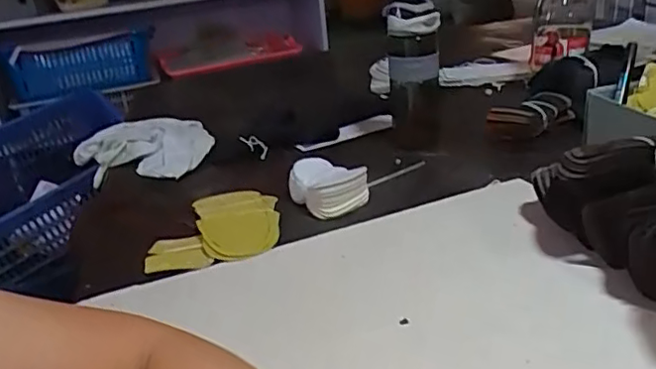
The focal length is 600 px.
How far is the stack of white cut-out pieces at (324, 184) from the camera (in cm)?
81.2
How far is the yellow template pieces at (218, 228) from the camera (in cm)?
77.4
